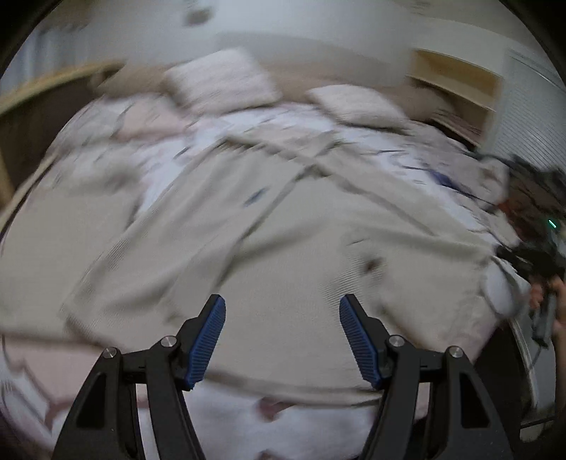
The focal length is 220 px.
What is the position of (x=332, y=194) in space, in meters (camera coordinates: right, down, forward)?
(0.083, -0.078, 0.337)

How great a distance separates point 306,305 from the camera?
206mm

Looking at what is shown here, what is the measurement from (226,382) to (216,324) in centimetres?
8.3

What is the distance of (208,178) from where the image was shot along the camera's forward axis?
332 millimetres

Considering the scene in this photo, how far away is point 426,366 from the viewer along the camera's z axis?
0.061 meters

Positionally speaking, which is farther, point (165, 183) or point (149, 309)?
point (165, 183)

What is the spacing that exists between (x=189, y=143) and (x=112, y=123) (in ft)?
0.996

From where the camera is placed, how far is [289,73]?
869 mm

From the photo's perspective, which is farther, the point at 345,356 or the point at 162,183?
the point at 162,183

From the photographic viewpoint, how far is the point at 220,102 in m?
0.645

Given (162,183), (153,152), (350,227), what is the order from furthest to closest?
(153,152), (162,183), (350,227)

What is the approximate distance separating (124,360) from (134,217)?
279 millimetres

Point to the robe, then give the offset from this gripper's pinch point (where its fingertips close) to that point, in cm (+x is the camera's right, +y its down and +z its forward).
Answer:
(283, 241), offset (0.3, -3.6, 11.9)

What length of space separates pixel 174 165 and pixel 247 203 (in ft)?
0.764

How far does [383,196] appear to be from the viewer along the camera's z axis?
1.149 feet

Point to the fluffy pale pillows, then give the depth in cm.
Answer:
(219, 81), 62.7 cm

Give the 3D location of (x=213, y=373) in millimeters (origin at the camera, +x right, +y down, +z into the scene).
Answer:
(-54, 106, 146)

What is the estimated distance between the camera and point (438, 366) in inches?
2.30

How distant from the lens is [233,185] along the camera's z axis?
1.063 feet
